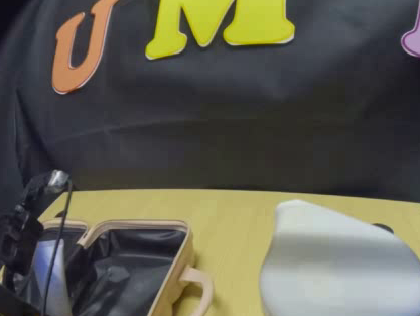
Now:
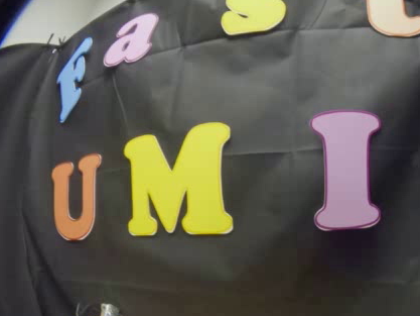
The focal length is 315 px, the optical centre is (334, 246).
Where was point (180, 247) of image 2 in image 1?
[215, 65]
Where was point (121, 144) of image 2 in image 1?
out of view
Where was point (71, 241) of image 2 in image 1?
[67, 94]
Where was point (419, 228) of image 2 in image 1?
out of view
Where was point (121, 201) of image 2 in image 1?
[141, 26]
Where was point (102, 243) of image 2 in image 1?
[106, 83]
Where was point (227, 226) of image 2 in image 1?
[286, 35]
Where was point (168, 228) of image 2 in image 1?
[202, 42]
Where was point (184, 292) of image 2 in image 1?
[210, 124]
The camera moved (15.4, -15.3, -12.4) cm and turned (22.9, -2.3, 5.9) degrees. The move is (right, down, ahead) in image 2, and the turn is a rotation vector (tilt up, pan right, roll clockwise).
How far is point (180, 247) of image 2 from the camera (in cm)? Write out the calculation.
Match in image 1: (215, 65)
Lens distortion: too large to triangulate
Estimated depth ~ 75.3 cm
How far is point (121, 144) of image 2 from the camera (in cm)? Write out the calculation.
Match in image 1: out of view, so can't triangulate
Estimated depth ~ 71.5 cm
